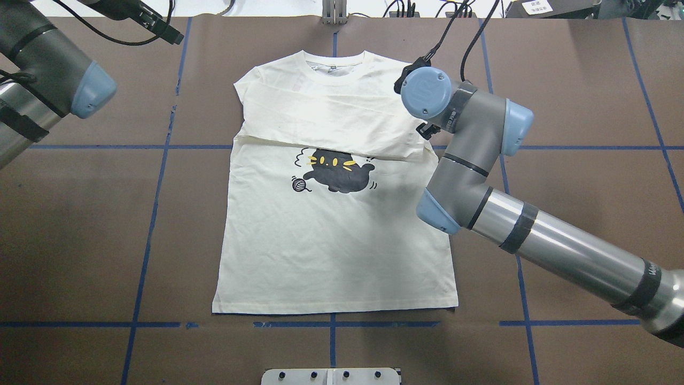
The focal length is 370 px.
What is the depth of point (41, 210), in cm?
83.0
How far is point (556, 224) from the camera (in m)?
0.525
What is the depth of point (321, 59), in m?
0.983
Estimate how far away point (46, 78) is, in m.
0.495
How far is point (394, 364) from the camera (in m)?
0.733
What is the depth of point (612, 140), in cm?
90.8
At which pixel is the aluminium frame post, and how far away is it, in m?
(334, 12), 0.991 m
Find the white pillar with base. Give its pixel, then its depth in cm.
(331, 376), 69.9 cm
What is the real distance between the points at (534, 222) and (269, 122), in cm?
62.8
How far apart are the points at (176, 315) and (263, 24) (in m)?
0.770
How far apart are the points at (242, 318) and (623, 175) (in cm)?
92.7
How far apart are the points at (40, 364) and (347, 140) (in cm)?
77.1
